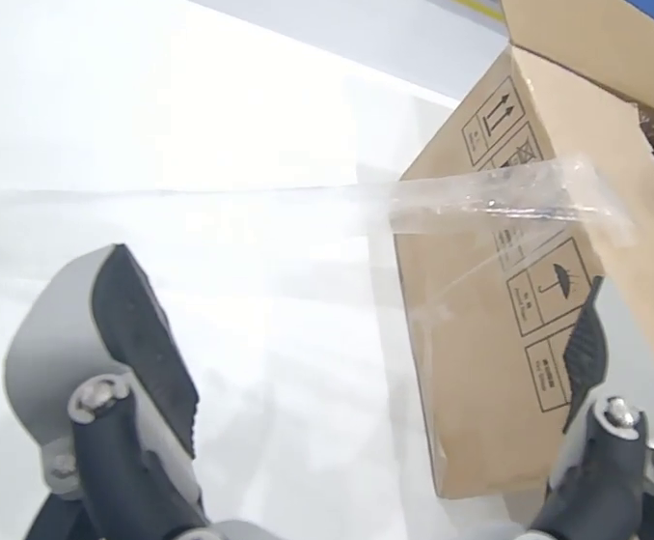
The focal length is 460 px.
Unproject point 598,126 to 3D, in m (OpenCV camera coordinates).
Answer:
(0.165, -0.088, 0.264)

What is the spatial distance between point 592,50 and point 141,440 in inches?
14.02

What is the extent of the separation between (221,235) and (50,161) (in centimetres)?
11.3

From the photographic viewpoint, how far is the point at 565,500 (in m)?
0.069

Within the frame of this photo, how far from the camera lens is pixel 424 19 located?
2.023m

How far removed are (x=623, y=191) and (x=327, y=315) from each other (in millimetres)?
197

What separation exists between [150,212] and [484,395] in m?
0.236

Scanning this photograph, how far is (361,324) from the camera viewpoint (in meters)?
0.327

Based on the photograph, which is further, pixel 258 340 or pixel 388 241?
pixel 388 241

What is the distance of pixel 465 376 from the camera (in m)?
0.272

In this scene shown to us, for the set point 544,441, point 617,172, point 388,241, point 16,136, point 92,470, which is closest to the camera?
point 92,470

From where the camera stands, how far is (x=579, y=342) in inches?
4.28

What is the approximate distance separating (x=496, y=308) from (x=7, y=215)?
0.929 ft

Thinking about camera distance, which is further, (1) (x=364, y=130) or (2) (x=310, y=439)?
(1) (x=364, y=130)

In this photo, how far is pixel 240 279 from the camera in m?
0.308

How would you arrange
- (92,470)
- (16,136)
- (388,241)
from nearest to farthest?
(92,470) < (16,136) < (388,241)

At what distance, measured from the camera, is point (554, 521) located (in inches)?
2.57

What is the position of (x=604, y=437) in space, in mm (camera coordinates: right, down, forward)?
(48, 29, 76)

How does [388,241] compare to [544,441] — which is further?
[388,241]

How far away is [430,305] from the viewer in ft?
1.031

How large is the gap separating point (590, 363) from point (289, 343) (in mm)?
218

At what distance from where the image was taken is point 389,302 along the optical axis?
34.5 cm

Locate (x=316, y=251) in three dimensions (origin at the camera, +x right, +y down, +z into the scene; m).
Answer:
(-0.007, -0.014, 0.342)
